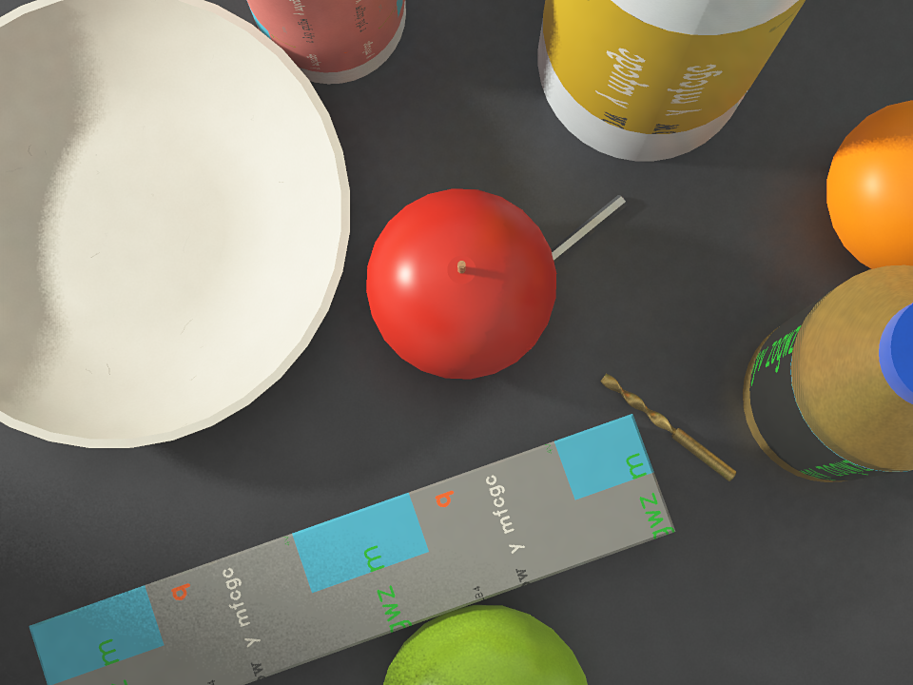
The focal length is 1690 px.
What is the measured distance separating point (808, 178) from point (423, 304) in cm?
15.6

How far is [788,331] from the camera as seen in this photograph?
0.528 meters

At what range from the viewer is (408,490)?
0.588m

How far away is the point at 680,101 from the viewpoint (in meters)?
0.520

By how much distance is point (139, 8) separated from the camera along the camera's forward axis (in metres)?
0.578

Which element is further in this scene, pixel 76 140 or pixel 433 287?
pixel 76 140

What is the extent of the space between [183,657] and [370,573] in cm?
6.5

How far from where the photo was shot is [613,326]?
594 millimetres

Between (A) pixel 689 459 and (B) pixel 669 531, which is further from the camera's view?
(A) pixel 689 459

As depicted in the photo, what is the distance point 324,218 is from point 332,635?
14.1 cm

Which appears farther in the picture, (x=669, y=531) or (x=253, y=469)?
(x=253, y=469)

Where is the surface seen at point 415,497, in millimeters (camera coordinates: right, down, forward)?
(-13, 50, 543)

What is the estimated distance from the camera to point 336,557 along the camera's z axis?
0.541 meters

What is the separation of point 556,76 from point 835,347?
0.146m

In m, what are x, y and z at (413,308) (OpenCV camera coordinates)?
(-0.014, -0.011, 0.541)

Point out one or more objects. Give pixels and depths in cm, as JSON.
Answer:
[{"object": "bowl", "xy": [157, 218], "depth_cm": 59.5}]

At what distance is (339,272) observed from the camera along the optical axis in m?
0.561

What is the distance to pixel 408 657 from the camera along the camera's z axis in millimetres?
534
